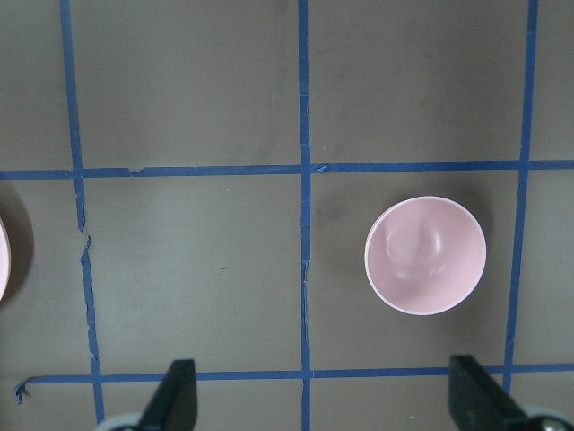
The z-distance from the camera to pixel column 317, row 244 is 46 centimeters.
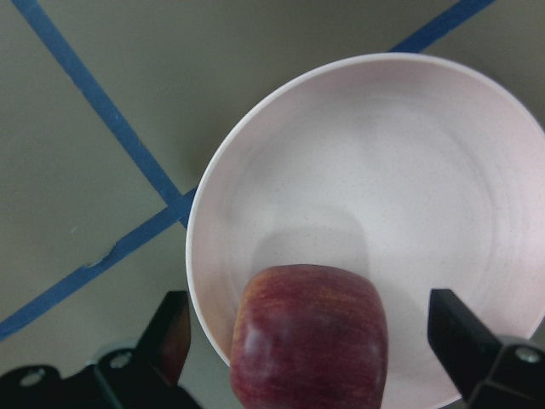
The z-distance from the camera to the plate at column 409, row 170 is 21 centimeters.
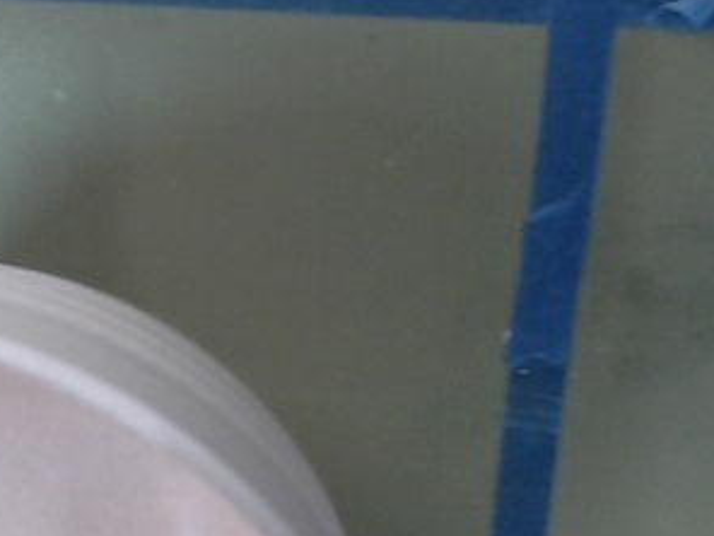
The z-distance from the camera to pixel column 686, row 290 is 19 centimeters.
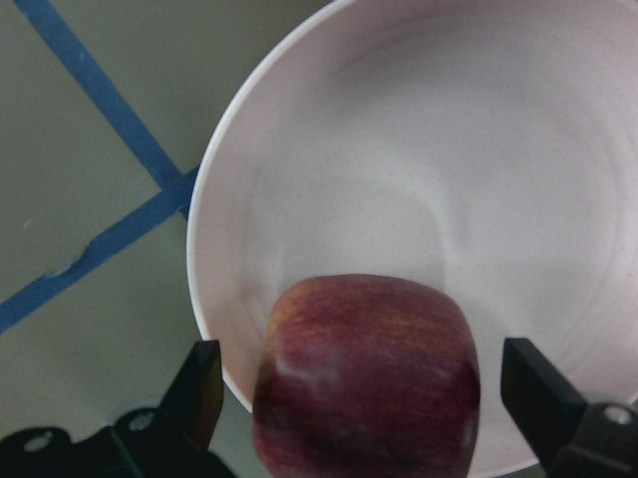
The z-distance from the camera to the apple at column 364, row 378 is 13 centimeters.
